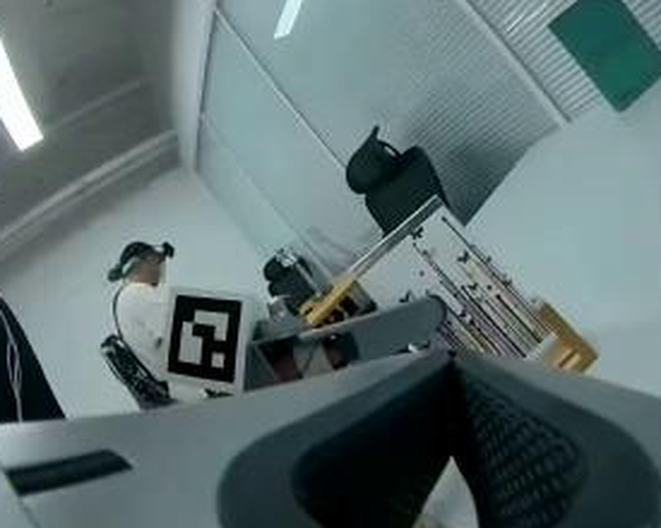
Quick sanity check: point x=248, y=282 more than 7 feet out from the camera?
Yes.
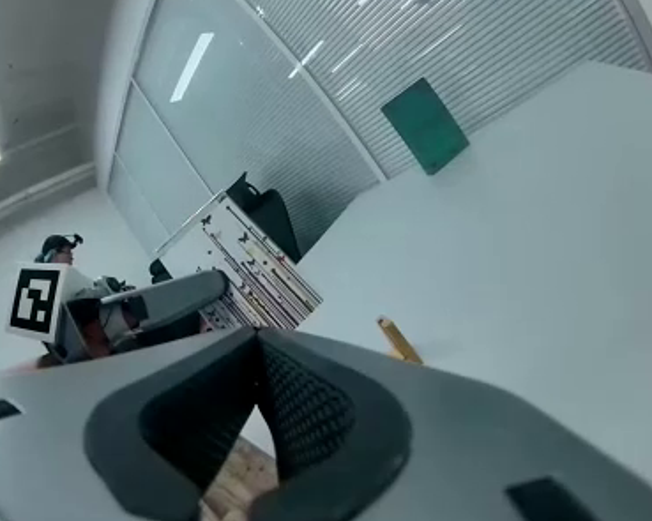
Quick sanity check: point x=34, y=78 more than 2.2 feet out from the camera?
Yes.
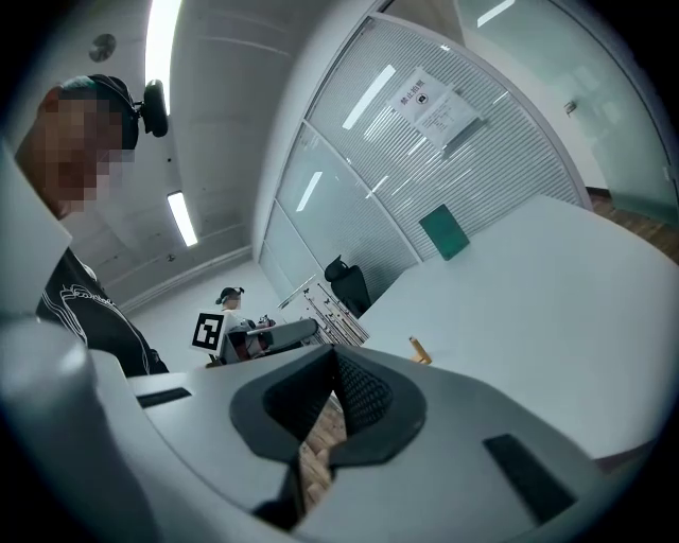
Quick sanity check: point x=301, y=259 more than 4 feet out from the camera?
Yes.
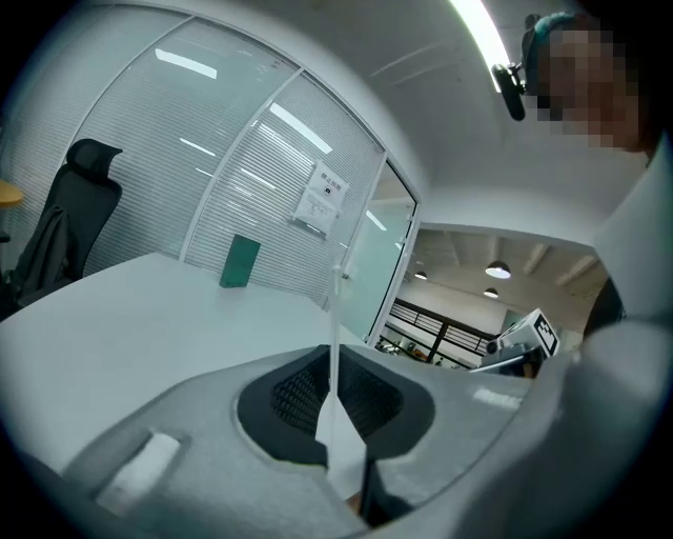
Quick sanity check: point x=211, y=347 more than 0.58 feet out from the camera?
Yes.
